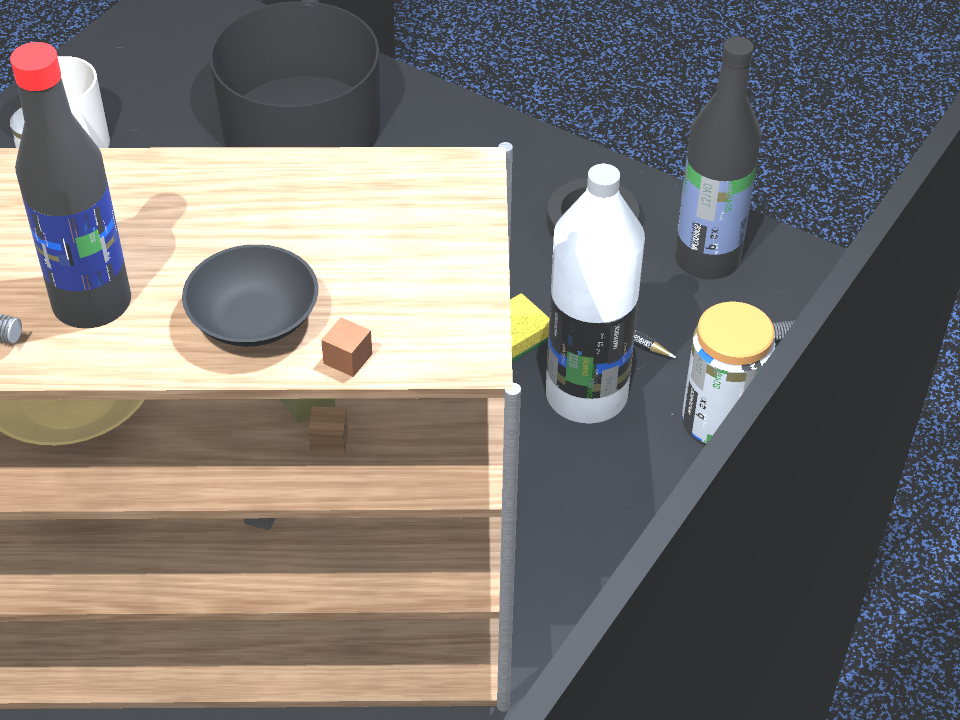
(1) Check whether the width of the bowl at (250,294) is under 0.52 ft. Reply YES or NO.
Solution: YES
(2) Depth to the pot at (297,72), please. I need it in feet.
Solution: roughly 7 ft
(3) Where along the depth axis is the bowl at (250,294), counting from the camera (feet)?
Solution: roughly 4 ft
